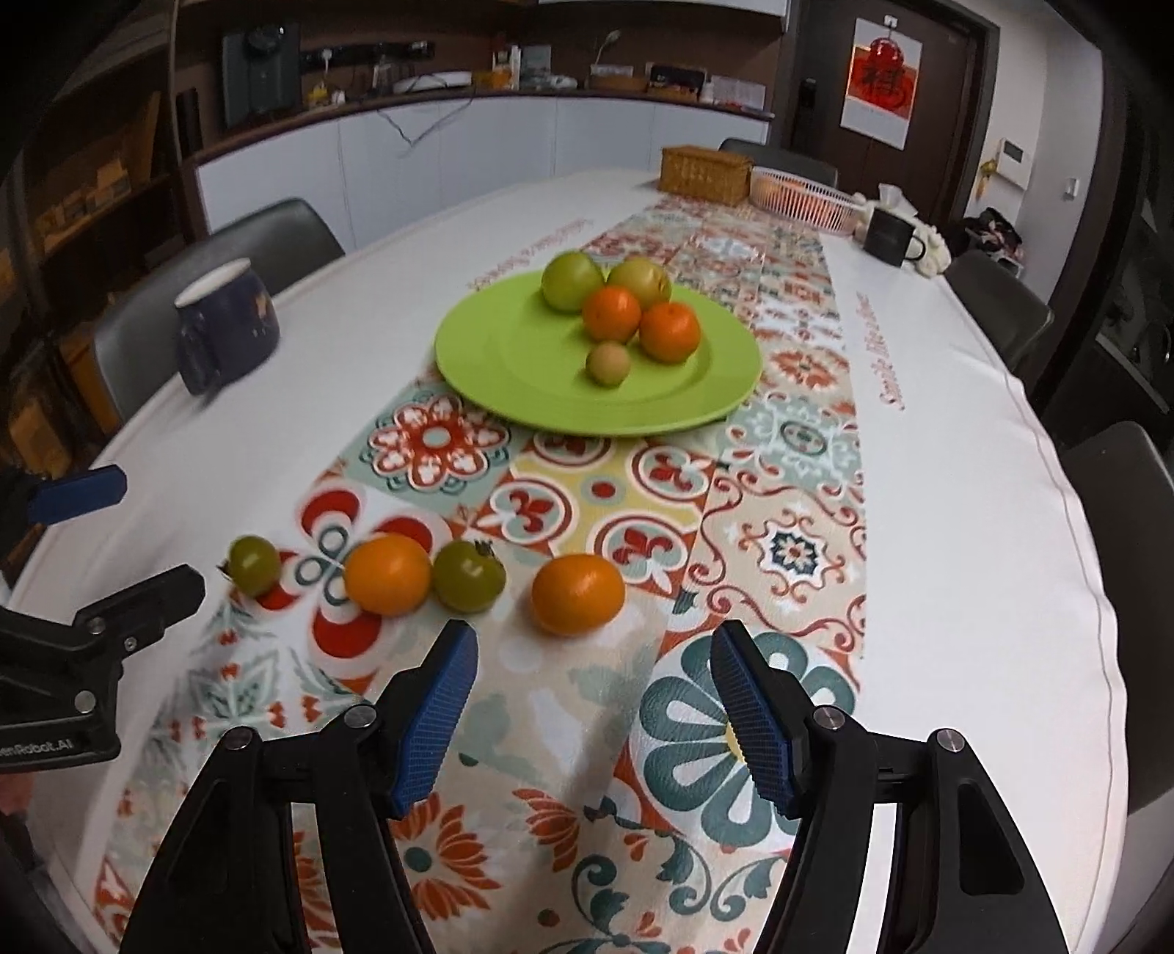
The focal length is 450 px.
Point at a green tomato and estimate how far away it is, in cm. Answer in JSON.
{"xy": [467, 571], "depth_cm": 16.1}
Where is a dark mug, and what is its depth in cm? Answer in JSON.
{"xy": [230, 332], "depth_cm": 24.6}
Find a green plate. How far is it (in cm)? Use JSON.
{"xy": [515, 356], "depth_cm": 28.2}
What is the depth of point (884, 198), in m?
0.636
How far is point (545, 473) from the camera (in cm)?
22.4
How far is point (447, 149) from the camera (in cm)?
99.9
